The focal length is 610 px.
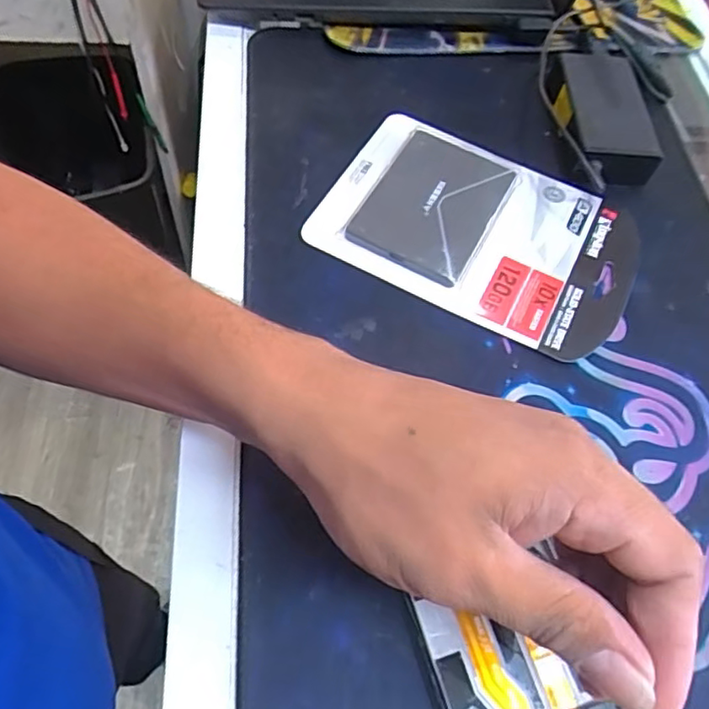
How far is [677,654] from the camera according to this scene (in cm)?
17.4

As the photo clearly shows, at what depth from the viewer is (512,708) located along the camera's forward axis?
0.238m

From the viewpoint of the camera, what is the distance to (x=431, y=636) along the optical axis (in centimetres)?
24.8

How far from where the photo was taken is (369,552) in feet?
0.609

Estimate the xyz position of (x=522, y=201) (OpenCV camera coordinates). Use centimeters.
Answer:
(10.4, -9.5, 37.8)

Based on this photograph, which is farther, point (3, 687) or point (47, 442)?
point (47, 442)

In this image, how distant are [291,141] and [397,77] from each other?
10.1 cm

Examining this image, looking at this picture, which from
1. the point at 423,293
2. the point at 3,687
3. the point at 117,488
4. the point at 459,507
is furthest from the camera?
the point at 117,488

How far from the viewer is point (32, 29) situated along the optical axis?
3.183ft

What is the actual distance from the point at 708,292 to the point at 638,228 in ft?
0.183

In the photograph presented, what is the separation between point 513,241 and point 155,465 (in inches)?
47.11

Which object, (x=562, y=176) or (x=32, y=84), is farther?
(x=32, y=84)

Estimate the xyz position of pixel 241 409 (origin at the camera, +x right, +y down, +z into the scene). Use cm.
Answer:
(-3.9, 1.9, 21.2)

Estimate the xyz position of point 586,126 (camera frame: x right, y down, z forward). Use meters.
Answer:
(0.143, -0.140, 0.375)

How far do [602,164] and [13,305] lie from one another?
1.091 feet

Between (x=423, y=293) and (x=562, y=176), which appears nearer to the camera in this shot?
(x=423, y=293)

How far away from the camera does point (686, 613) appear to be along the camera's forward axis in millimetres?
174

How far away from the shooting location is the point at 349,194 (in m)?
0.370

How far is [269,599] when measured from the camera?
0.838 ft

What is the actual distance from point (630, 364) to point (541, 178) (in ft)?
0.451

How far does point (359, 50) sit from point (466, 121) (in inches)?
3.71

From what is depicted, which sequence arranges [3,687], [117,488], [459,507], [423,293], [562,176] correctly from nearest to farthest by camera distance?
[459,507] < [3,687] < [423,293] < [562,176] < [117,488]

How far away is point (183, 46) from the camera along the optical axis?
4.688 ft
